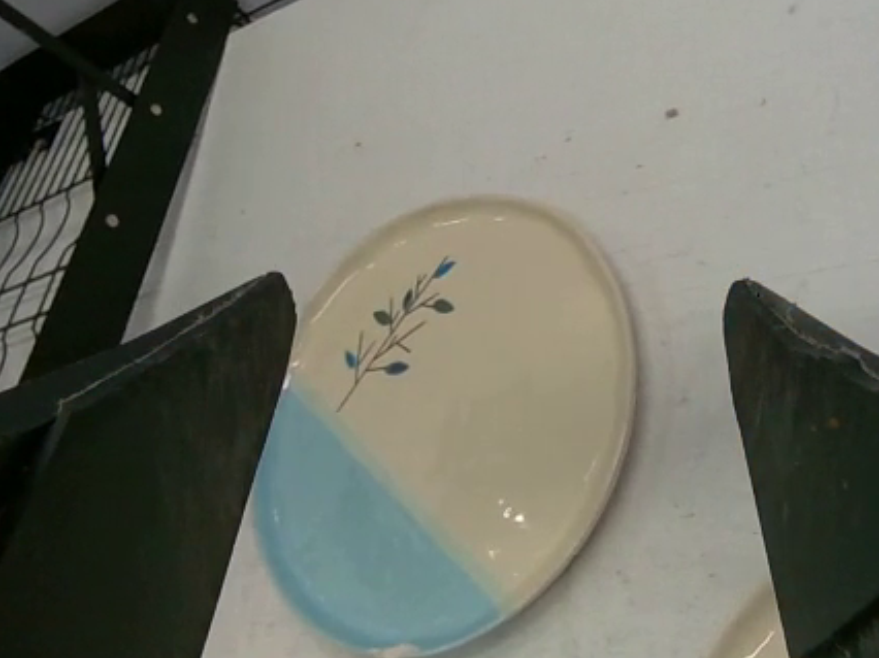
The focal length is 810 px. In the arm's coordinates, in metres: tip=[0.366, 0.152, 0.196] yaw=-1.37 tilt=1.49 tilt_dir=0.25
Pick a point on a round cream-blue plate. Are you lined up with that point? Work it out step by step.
Round cream-blue plate: at (444, 454)
Spot straight below the gripper: (783, 507)
Offset right in the picture ≈ -0.141 m
Offset up in the picture ≈ 0.038 m
Picture right, in the arm's axes = (cos(yaw), sin(yaw)) = (cos(-1.37), sin(-1.37)) = (0.199, -0.980)
Picture up, in the arm's axes = (-sin(yaw), cos(yaw)) = (0.980, 0.199)
Move = offset right × picture right + offset up × picture up = -0.141 × (0.199, -0.980) + 0.038 × (0.980, 0.199) = (0.009, 0.146) m
Target = tip + move = (0.366, 0.152) + (0.009, 0.146) = (0.375, 0.298) m
Length of the move = √(0.009² + 0.146²) = 0.146 m
Lined up (within 0.02 m)? 0.146 ≥ 0.02, so no
